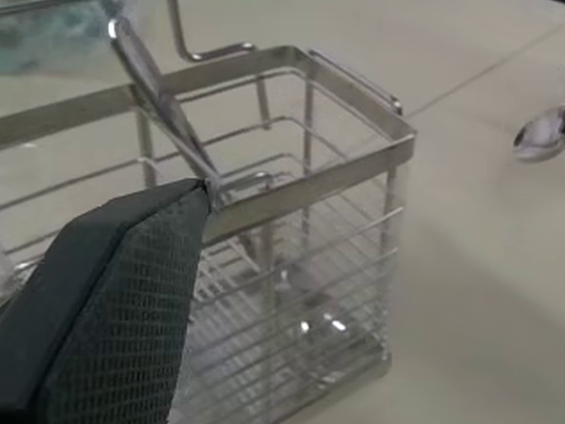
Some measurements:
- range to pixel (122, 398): 0.075 meters
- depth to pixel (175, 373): 0.092 meters
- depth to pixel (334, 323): 0.310 meters
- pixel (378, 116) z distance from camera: 0.256 meters
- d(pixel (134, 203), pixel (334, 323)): 0.229 meters
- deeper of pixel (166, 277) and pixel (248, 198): pixel (248, 198)
